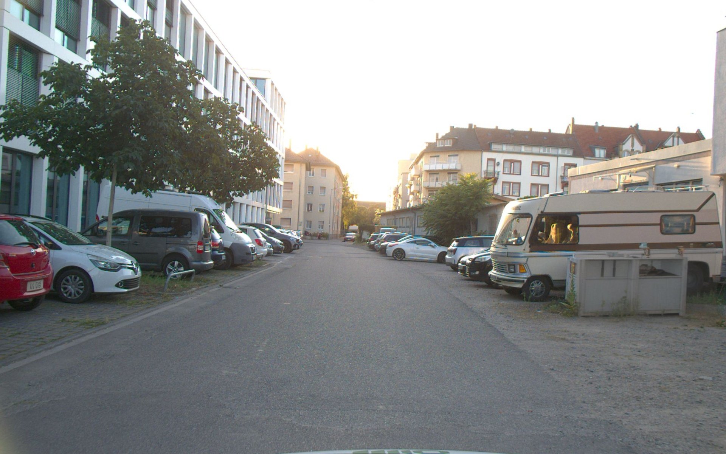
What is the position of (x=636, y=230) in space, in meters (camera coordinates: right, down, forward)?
(6.58, 0.18, 15.01)

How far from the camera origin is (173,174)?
1350cm

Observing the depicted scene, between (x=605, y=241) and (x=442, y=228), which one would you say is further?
(x=442, y=228)

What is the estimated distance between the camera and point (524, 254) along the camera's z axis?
14.8 m

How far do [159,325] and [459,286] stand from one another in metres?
10.6

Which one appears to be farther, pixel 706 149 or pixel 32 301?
pixel 706 149

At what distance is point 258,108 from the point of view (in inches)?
2432

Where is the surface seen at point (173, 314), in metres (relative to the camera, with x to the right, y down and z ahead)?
(-3.45, 1.53, 10.77)

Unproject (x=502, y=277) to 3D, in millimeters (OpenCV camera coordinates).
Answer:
(3293, 1283, 15056)

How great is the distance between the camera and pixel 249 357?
7.47 meters

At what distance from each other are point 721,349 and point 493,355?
12.5 feet

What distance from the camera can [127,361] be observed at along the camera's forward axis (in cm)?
704

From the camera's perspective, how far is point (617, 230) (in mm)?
14495

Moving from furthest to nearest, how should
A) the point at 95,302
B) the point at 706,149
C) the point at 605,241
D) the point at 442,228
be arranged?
1. the point at 442,228
2. the point at 706,149
3. the point at 605,241
4. the point at 95,302

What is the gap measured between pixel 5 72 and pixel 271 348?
15635mm

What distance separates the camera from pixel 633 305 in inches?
483

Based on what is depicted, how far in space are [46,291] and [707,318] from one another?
39.0 ft

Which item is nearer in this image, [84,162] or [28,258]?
[28,258]

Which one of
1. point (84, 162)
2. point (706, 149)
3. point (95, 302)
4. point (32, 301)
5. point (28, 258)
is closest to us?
point (28, 258)

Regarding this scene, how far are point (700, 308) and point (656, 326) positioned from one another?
5.61 feet

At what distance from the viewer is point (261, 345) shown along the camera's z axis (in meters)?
8.19

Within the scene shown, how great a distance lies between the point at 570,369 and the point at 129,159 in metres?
9.61

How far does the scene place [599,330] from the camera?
10669 mm
